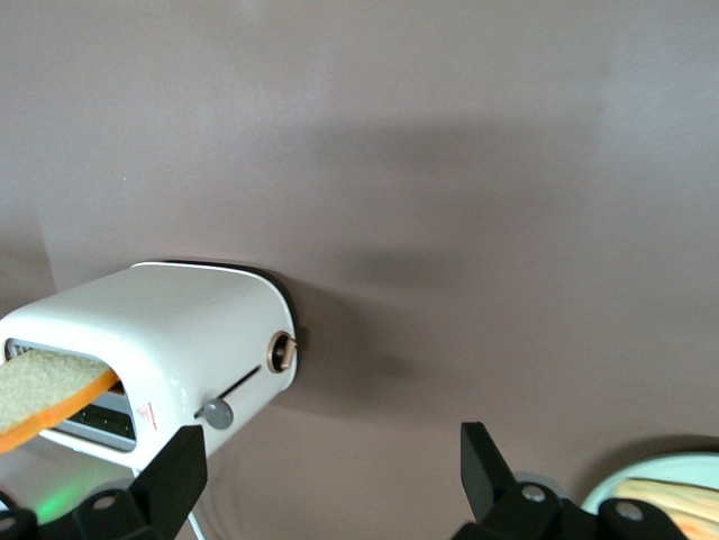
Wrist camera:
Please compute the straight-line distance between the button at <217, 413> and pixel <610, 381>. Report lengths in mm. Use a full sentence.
Between the button at <217, 413> and pixel <610, 381>, the distance is 301 mm.
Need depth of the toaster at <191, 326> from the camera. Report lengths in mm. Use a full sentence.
In this image, the depth of the toaster at <191, 326> is roughly 334 mm.
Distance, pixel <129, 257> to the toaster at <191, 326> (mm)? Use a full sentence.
The distance from pixel <129, 257> to the toaster at <191, 326> is 238 mm.
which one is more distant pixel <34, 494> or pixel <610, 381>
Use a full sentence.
In this photo, of pixel <34, 494> and pixel <610, 381>, the more distant one is pixel <34, 494>.
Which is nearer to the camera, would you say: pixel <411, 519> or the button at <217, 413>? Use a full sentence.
From the camera's viewpoint, the closer of pixel <411, 519> and the button at <217, 413> is the button at <217, 413>.
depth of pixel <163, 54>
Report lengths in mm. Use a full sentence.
Looking through the camera, pixel <163, 54> is about 414 mm away.
